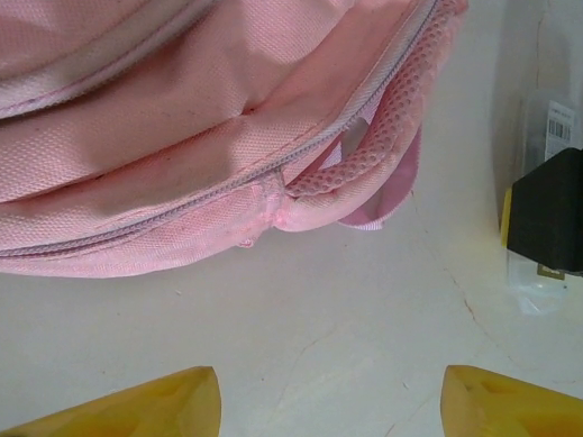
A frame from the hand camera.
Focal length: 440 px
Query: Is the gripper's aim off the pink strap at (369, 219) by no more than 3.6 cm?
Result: yes
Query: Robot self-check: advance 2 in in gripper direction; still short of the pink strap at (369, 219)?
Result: yes
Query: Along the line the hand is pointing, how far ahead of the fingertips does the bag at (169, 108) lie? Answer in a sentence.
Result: The fingertips would draw level with the bag at (169, 108) after a forward move of 1.5 in.
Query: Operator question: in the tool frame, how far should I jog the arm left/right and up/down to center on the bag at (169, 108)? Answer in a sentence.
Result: In the gripper's frame, pointing the fingers straight at the bag at (169, 108) calls for a shift of 1.5 in to the left and 2.0 in up.
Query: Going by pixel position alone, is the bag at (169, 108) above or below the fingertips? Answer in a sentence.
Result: In the photo, the bag at (169, 108) is above the fingertips.
